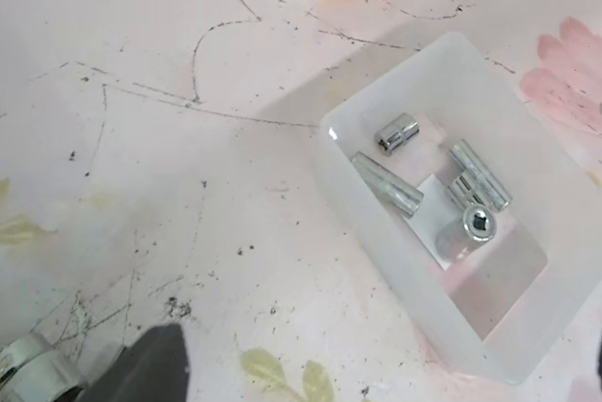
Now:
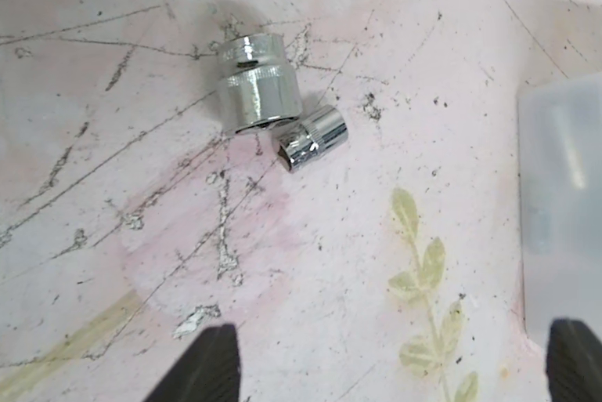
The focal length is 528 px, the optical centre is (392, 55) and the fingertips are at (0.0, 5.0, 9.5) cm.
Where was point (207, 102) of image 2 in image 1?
out of view
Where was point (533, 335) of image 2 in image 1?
[463, 367]
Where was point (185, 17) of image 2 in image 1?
out of view
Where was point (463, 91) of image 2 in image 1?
[263, 222]
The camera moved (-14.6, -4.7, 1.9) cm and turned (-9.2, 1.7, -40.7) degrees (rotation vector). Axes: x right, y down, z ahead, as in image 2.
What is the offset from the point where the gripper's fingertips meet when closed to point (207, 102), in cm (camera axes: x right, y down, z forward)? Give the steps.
Match in image 1: out of view, so can't triangulate
Estimated depth ~ 21.7 cm
Right of the camera = (x - centre x) * depth / focal length = (207 - 392) * 21.7 / 528 = -7.6 cm
Down from the camera = (y - centre y) * depth / focal length = (102 - 55) * 21.7 / 528 = 1.9 cm
Offset = (right, down, depth) - fingertips = (-7.6, 1.9, 21.7) - (0.0, 5.0, 9.5) = (-7.6, -3.1, 12.2) cm
Between the fingers? no
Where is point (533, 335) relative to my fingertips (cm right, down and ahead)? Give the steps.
Match in image 1: (463, 367)
Lens distortion: small
Corrected for the turn = (463, 367) rotated by (9.2, -1.7, 40.7) degrees = (267, 237)
Shift in x = 267 - 533 = -266 px
Pixels from centre = 267 - 392 = -125 px
Depth = (focal length * move right - pixels from centre * move ahead) / shift = (528 * (-14.6) - (-125) * 1.9) / (-266) = (-7708.8 - (-237.5)) / (-266) = -7471.3 / (-266) = 28.1 cm
Right of the camera ~ 7.5 cm
Down from the camera ~ 14.0 cm
Offset = (right, down, depth) - fingertips = (7.5, 14.0, 28.1) - (0.0, 5.0, 9.5) = (7.5, 9.0, 18.6) cm
Between the fingers? no
